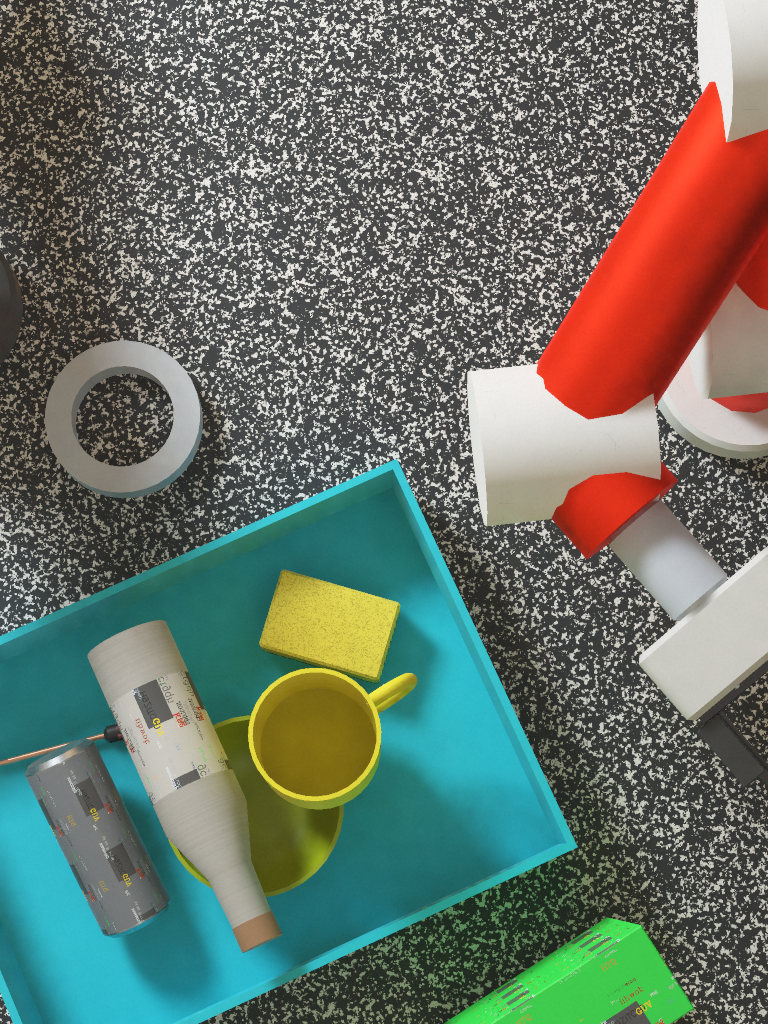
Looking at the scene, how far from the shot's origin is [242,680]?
4.979 feet

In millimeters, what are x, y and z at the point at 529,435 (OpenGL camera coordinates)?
(92, 48, -1305)

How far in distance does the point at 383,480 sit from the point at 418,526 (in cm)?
4.9

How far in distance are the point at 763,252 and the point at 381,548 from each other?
1.245ft

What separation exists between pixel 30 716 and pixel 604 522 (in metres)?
0.469

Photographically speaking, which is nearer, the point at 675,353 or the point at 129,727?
the point at 675,353

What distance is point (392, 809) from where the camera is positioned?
1.502 m

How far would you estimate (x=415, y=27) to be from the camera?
1606 mm

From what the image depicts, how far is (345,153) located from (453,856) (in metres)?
0.539

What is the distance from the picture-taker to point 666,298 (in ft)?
4.170

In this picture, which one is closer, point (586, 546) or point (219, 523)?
point (586, 546)

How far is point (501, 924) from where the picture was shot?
4.891 ft

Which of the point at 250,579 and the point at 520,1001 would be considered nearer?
the point at 520,1001

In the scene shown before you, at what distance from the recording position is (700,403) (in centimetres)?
152.0

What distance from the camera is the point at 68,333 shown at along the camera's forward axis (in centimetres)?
156.5

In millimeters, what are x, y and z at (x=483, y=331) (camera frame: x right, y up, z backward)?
(75, 137, -1565)

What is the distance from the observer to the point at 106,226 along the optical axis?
157.9 centimetres
